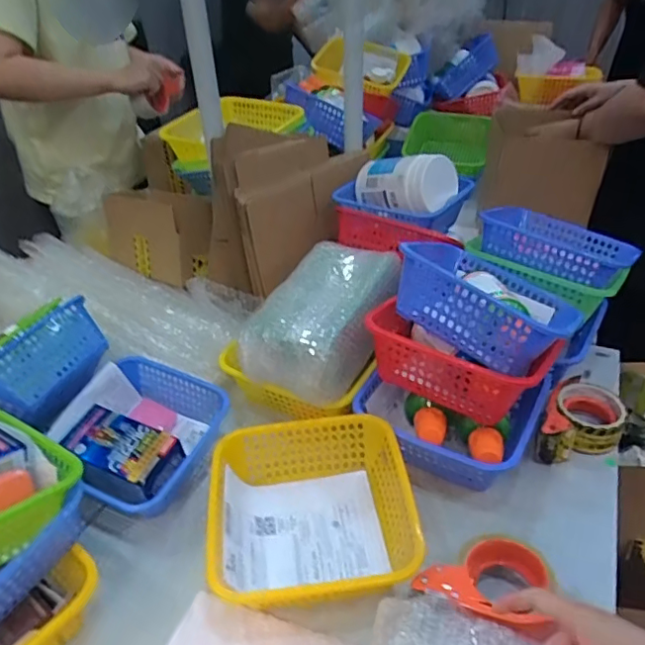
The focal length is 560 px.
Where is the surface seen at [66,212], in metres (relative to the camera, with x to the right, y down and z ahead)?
(-0.540, -0.233, 1.175)

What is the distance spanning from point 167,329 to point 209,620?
0.426 metres

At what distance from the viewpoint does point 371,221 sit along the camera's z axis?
903 mm

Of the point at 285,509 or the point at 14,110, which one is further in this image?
the point at 14,110

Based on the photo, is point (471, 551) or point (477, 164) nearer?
point (471, 551)

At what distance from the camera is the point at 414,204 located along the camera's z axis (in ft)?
3.050

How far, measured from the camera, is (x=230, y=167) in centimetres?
90.3

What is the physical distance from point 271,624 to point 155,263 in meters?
0.726

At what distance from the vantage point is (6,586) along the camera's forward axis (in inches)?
20.26

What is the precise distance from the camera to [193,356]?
837 mm

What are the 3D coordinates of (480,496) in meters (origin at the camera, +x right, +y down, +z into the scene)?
(0.198, 0.218, 0.699)

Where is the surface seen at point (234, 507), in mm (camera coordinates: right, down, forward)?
(-106, 225, 676)

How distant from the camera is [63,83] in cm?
128.0

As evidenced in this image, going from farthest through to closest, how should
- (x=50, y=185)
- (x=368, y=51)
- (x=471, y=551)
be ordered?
(x=368, y=51) → (x=50, y=185) → (x=471, y=551)

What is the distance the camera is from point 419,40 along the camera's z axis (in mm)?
1653

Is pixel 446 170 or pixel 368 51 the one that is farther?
pixel 368 51

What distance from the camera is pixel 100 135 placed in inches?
55.87

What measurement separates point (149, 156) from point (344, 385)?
1067 mm

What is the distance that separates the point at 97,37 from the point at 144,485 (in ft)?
4.170

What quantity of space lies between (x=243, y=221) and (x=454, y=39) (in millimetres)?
1111

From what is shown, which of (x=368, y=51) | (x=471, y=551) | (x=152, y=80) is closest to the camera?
(x=471, y=551)

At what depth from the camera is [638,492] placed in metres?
0.952

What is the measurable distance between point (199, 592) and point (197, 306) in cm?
46.4
